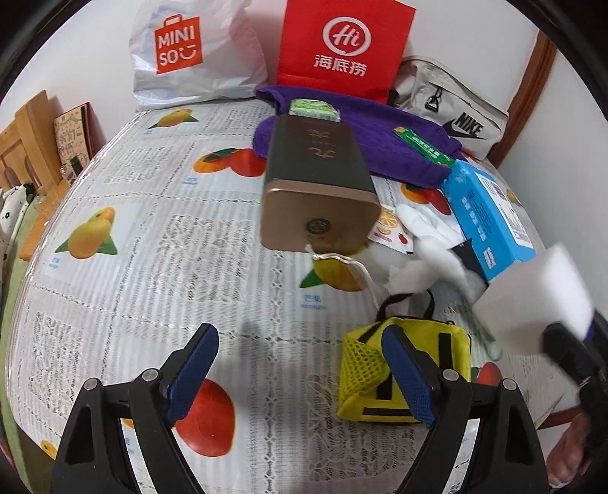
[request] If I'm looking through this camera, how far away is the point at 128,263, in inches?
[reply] 6.0 in
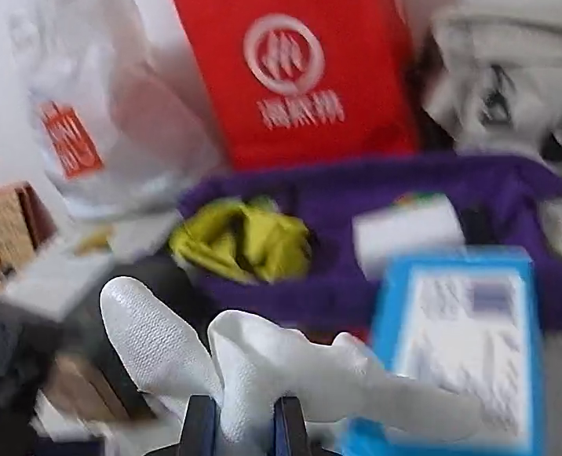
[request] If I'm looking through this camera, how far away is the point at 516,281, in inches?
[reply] 9.6 in
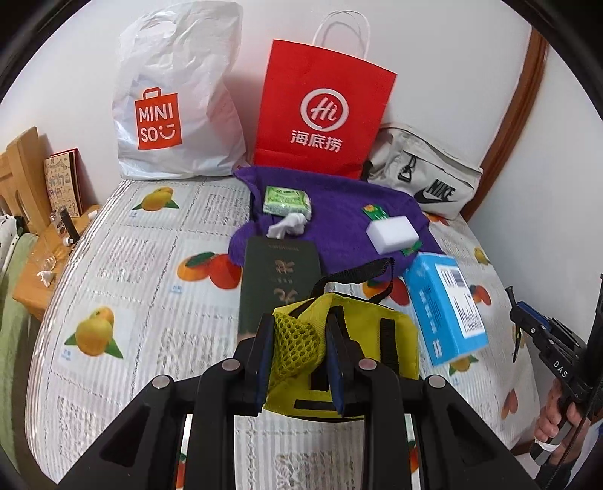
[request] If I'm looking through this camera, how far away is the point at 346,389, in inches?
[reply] 2.6 in
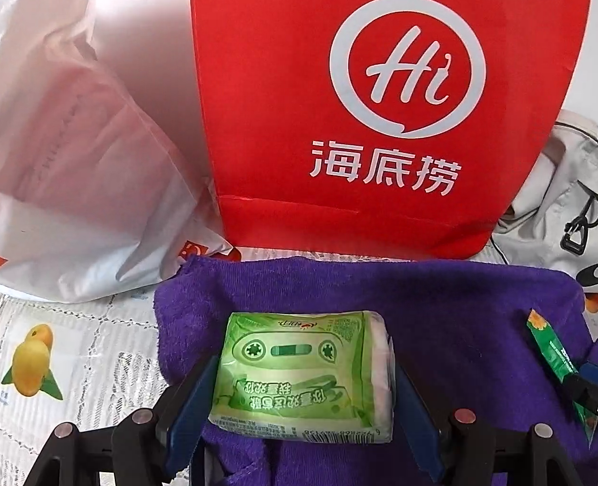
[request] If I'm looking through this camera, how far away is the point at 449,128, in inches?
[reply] 5.7 in
